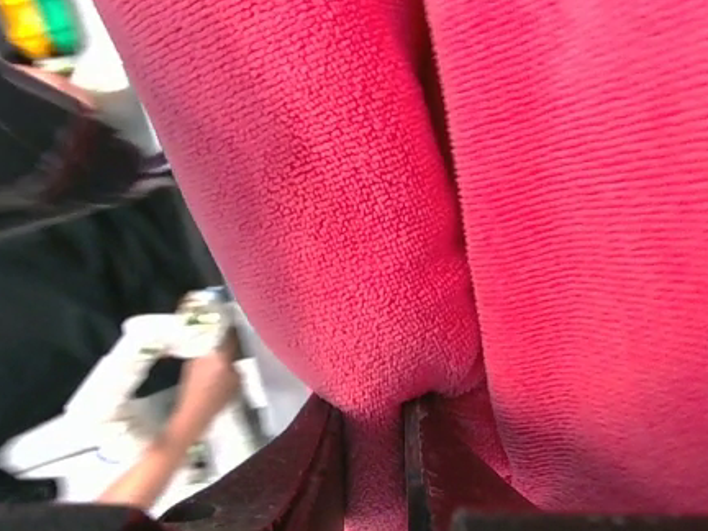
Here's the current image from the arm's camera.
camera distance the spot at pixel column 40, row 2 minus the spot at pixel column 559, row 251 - 1.771 meters
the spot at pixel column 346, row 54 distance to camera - 0.109 meters
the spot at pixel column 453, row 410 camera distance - 0.130 meters
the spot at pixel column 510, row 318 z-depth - 0.120 meters
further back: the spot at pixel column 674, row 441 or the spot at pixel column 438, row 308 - the spot at pixel column 438, row 308
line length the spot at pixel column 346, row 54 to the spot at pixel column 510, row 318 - 0.056 meters
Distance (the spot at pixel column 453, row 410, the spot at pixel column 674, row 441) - 0.044 meters
